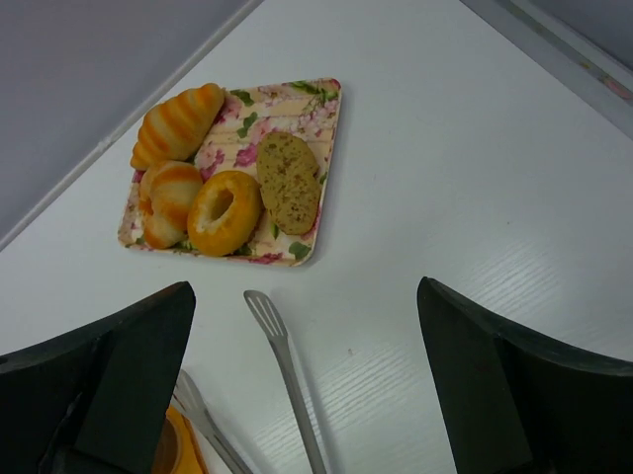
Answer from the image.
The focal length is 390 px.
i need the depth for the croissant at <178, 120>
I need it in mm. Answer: Around 468 millimeters.
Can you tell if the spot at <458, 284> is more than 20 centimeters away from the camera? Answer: yes
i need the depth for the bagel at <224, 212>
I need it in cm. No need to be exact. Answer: It's roughly 43 centimeters from the lens.
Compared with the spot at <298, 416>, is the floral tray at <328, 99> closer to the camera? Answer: no
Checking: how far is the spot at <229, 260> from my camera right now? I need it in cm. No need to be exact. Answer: Around 42 centimeters.
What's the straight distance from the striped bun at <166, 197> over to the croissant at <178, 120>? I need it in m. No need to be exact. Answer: About 0.10 meters apart.
